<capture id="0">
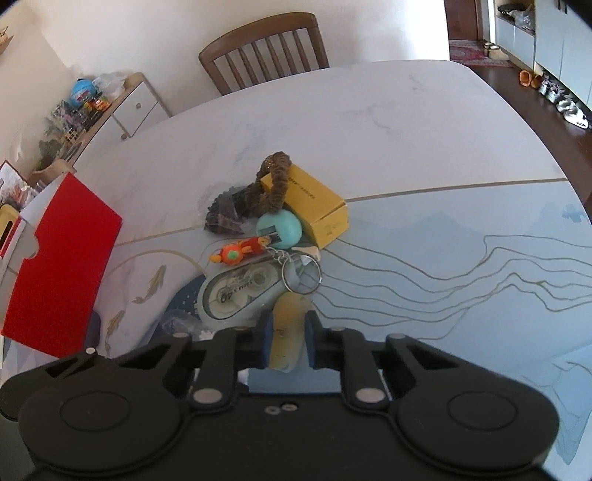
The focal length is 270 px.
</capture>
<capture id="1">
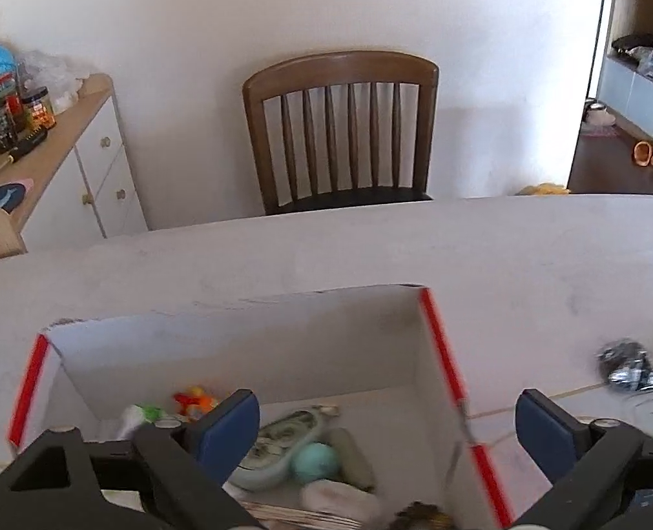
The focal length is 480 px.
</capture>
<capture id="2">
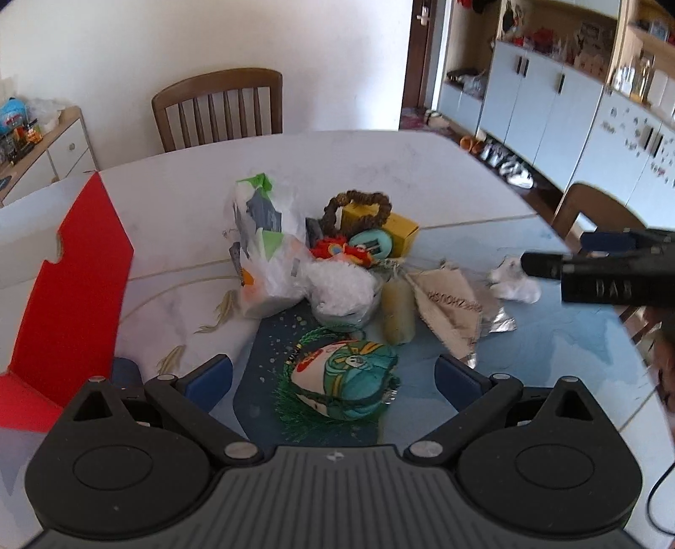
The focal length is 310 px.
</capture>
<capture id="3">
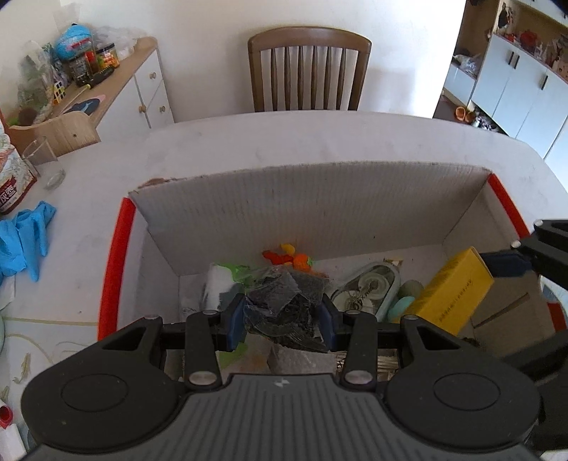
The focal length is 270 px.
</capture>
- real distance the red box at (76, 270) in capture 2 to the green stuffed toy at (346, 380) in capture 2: 21.2 cm
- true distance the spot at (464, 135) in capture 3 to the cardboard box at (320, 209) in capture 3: 41.3 cm
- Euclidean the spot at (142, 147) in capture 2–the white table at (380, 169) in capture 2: 103.7 cm
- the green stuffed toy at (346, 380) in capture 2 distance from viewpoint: 15.7 cm
